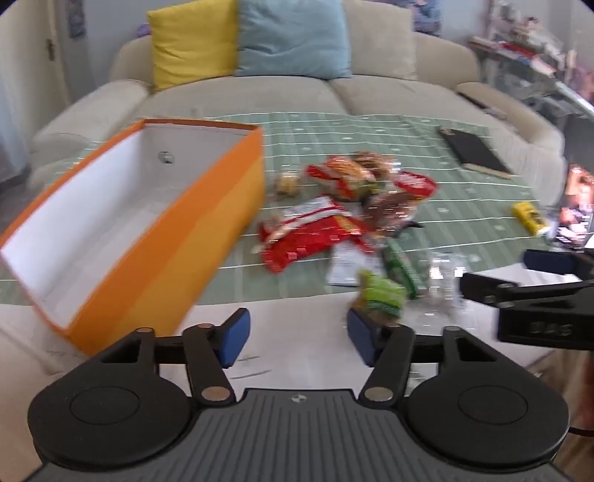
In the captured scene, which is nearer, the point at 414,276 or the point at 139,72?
the point at 414,276

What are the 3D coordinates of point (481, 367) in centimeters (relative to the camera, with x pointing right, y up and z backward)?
(5.2, -3.4, -6.1)

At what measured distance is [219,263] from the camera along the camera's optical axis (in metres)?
0.300

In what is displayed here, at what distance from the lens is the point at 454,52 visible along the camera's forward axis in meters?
1.030

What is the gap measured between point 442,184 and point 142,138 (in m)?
0.511

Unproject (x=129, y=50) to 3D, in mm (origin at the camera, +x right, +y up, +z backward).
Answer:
(-795, 924, -864)

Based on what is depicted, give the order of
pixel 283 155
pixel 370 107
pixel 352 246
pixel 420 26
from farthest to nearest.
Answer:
pixel 420 26
pixel 370 107
pixel 283 155
pixel 352 246

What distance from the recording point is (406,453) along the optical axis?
0.040 m

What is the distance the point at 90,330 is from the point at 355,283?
25.0 centimetres

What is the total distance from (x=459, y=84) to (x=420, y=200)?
51.63 inches

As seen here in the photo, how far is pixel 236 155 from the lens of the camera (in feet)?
0.881

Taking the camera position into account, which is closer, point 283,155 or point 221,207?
point 221,207

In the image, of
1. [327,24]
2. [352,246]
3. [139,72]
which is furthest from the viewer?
[139,72]

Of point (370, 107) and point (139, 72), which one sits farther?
point (139, 72)

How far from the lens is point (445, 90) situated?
0.953 meters

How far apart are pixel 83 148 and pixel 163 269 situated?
2.278ft

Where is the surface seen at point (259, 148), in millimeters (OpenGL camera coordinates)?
(-47, 119, -315)

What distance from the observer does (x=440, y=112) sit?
0.724m

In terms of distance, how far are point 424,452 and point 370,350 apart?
0.059 m

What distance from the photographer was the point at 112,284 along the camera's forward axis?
0.153m

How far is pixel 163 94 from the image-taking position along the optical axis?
813 millimetres

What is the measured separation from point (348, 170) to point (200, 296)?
246 millimetres

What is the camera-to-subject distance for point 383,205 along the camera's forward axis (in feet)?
1.076
